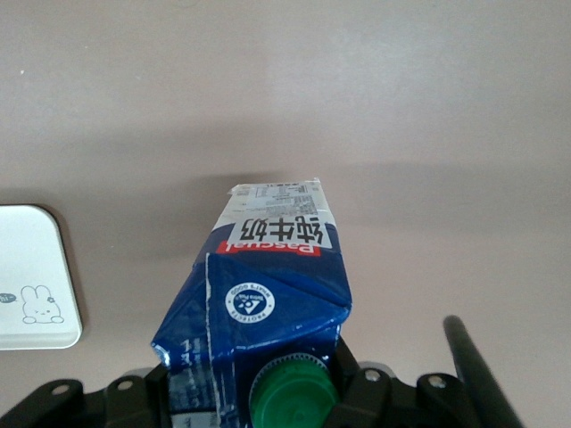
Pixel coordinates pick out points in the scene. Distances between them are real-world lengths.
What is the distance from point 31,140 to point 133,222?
15.6 cm

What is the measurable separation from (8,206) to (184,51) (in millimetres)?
306

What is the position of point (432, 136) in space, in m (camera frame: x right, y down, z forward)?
(0.177, -0.096, 0.421)

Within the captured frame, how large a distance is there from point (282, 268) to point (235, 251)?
0.027 metres

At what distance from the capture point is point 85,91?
16.05 inches

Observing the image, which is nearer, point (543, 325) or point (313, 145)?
point (313, 145)

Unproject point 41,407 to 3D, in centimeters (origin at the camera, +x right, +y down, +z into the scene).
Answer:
(-7.0, 5.4, 9.7)

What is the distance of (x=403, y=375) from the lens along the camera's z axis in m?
0.536

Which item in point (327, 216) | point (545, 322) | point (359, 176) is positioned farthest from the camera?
point (545, 322)

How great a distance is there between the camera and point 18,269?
1.554 feet

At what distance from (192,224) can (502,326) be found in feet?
1.552

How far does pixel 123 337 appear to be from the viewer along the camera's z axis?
0.516 metres

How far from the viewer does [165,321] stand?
0.126 meters

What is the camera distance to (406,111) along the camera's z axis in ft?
1.351

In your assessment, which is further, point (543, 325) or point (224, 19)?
point (543, 325)

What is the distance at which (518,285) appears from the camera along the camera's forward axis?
0.484 m

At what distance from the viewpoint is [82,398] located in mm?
102

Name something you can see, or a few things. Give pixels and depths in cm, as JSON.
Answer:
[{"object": "green round cap", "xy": [293, 395], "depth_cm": 11.3}]
